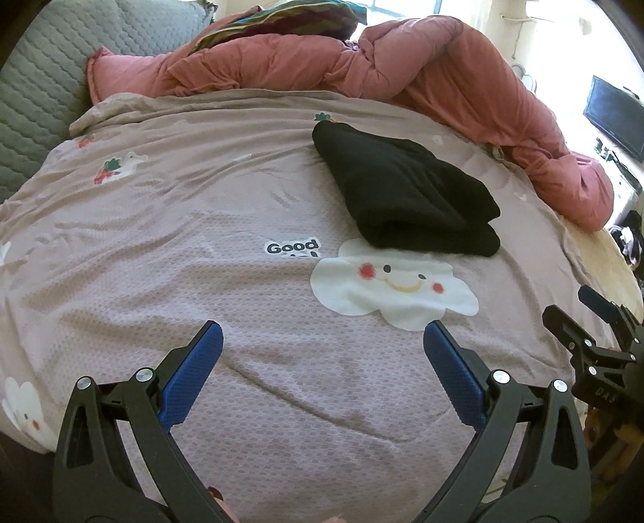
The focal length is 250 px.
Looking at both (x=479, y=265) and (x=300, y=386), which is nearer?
(x=300, y=386)

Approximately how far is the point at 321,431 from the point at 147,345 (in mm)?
125

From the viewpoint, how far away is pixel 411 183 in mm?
237

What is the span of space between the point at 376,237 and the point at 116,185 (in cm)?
35.2

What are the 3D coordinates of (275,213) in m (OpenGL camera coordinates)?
(-0.048, 0.045, -0.251)

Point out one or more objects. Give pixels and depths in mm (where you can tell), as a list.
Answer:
- dark screen (614, 117)
- bed (201, 282): 172 mm

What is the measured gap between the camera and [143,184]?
10.14 inches

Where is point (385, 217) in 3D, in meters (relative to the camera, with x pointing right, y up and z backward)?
(0.054, 0.033, -0.205)

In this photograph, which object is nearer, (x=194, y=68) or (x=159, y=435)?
(x=159, y=435)

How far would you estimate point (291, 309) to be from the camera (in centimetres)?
17.2

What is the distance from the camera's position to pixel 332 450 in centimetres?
10.8

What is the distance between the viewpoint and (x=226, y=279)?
178 mm

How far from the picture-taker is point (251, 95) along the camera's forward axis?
1.592 ft

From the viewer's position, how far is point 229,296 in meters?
0.169

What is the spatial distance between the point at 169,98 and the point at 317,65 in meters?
0.384

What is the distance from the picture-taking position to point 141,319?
13.7cm

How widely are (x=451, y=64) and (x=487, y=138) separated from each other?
0.234 meters

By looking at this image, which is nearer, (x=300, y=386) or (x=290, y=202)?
(x=300, y=386)
